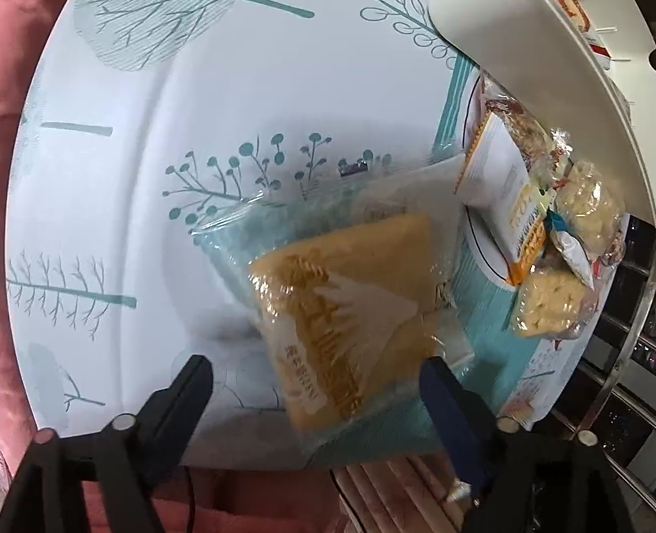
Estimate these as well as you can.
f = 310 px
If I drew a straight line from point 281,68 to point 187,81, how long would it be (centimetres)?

Approximately 4.9 cm.

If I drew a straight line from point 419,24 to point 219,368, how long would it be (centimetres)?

Approximately 25.4 cm.

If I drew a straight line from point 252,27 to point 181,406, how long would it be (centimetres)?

Approximately 17.2 cm.

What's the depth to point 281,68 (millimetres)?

Approximately 135 mm.

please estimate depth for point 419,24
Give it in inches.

Approximately 5.7 in.

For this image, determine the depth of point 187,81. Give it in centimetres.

Approximately 12.2 cm.

